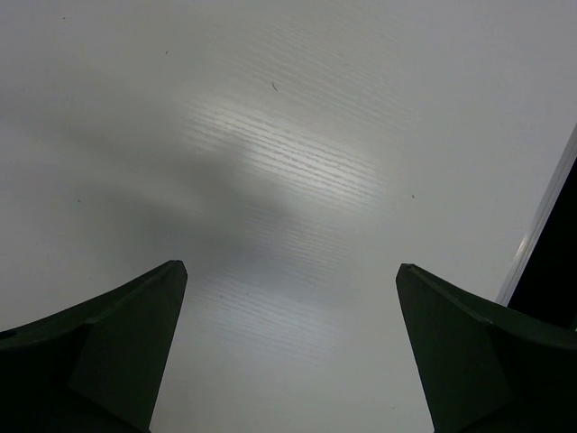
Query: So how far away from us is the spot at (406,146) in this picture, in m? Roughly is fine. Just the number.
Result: 0.27
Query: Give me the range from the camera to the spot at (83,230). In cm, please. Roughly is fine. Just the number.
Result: 24
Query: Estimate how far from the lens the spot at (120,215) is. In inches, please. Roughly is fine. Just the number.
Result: 10
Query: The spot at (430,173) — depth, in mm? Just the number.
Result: 282
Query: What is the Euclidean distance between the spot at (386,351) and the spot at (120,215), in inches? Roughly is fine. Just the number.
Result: 9
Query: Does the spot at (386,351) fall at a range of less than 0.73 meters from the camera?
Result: yep
